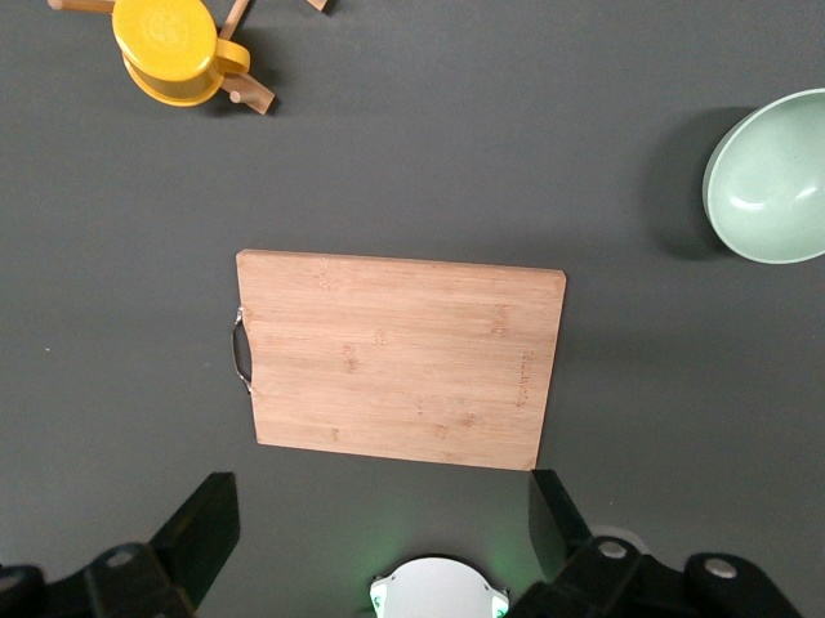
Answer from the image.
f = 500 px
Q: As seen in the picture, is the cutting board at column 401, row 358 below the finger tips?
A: no
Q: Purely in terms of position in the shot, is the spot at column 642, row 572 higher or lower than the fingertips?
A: lower
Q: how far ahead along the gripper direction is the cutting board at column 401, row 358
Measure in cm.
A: 36.9
